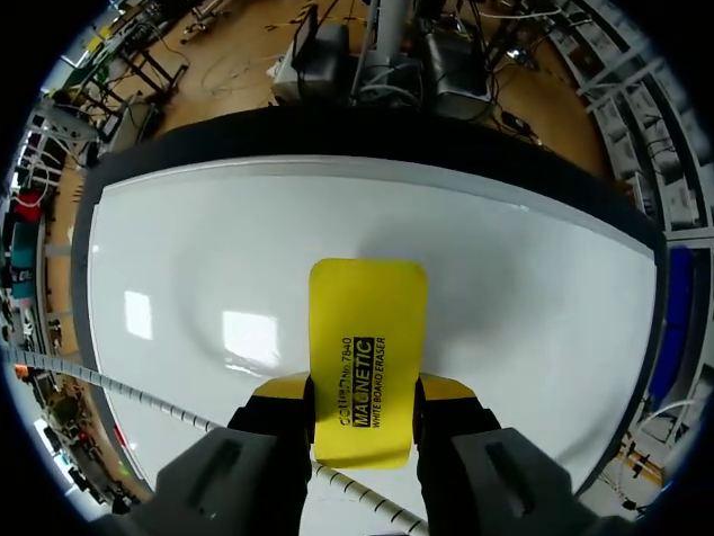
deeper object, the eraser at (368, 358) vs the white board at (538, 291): white board
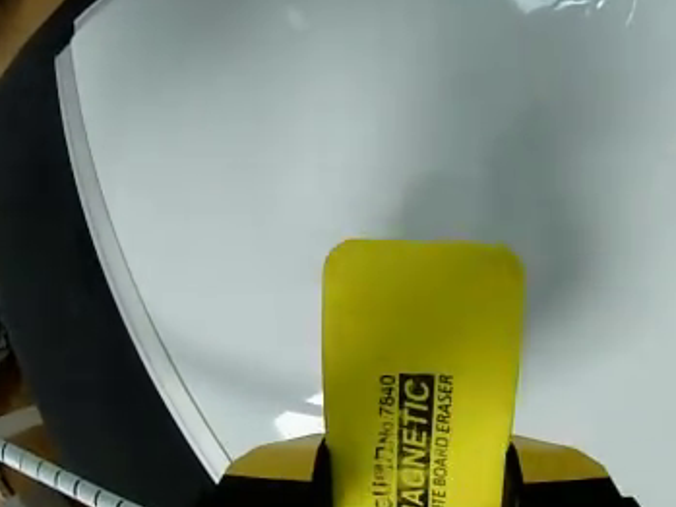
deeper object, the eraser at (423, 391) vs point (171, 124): point (171, 124)
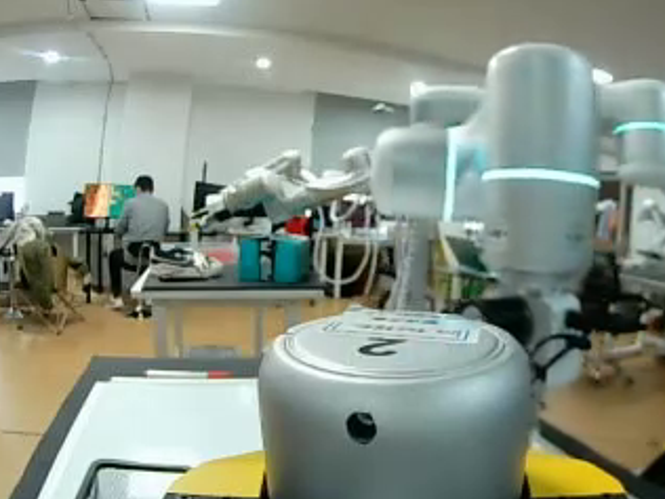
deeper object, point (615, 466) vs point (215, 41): point (215, 41)
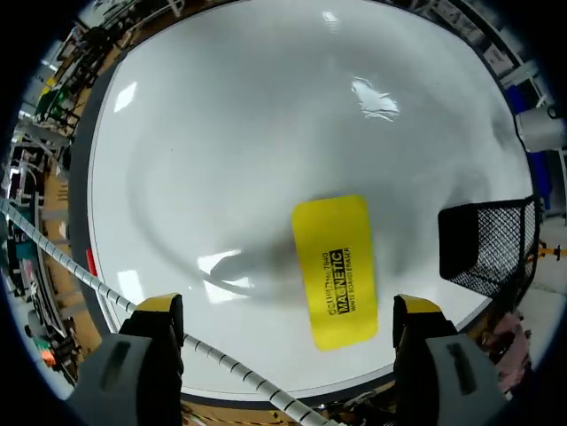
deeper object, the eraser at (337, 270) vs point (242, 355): point (242, 355)
